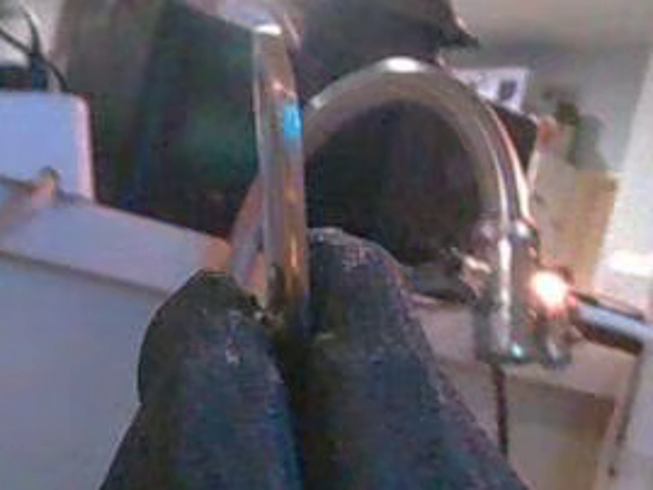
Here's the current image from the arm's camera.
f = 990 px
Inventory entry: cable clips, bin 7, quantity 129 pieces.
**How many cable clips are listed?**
The entry lists 129 pieces.

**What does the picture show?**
Two dark gripper fingers are in front of shiny, curved metal tubing, with a blurry indoor room behind.

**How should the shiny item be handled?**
Grip firmly, avoid scratching it.

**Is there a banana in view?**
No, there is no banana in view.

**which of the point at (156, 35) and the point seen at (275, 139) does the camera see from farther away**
the point at (156, 35)

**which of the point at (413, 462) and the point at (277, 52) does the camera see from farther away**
the point at (277, 52)

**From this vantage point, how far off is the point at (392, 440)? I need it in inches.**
approx. 2.8 inches

